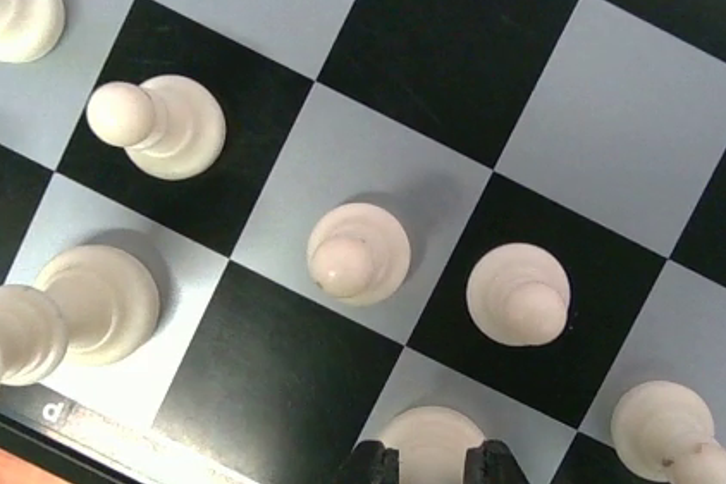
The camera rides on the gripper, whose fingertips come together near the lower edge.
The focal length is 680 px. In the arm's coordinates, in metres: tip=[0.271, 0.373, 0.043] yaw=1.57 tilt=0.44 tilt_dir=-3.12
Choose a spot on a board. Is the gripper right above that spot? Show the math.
Board: pixel (664, 57)
Going straight down, the gripper lands at: (436, 469)
Gap right in the picture ≈ 0.036 m
Gap up in the picture ≈ 0.061 m
Picture right, in the arm's axes = (cos(yaw), sin(yaw)) = (cos(1.57), sin(1.57)) = (0.001, 1.000)
Picture up, in the arm's axes = (-sin(yaw), cos(yaw)) = (-1.000, 0.001)
Move = gap right * picture right + gap up * picture up = 0.036 * (0.001, 1.000) + 0.061 * (-1.000, 0.001) = (-0.061, 0.036) m
Target = tip + move = (0.271, 0.373) + (-0.061, 0.036) = (0.210, 0.409) m
Length of the move = sqrt((-0.061)^2 + 0.036^2) = 0.071 m
Lined up (within 0.02 m)? 0.071 >= 0.02, so no
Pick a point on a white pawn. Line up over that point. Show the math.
White pawn: pixel (164, 121)
Going straight down, the gripper lands at: (436, 469)
Gap right in the picture ≈ -0.038 m
Gap up in the picture ≈ 0.050 m
Picture right, in the arm's axes = (cos(yaw), sin(yaw)) = (cos(1.57), sin(1.57)) = (0.001, 1.000)
Picture up, in the arm's axes = (-sin(yaw), cos(yaw)) = (-1.000, 0.001)
Move = gap right * picture right + gap up * picture up = -0.038 * (0.001, 1.000) + 0.050 * (-1.000, 0.001) = (-0.050, -0.038) m
Target = tip + move = (0.271, 0.373) + (-0.050, -0.038) = (0.221, 0.335) m
Length of the move = sqrt((-0.050)^2 + (-0.038)^2) = 0.063 m
Lined up before the move (within 0.02 m)? 0.063 >= 0.02, so no
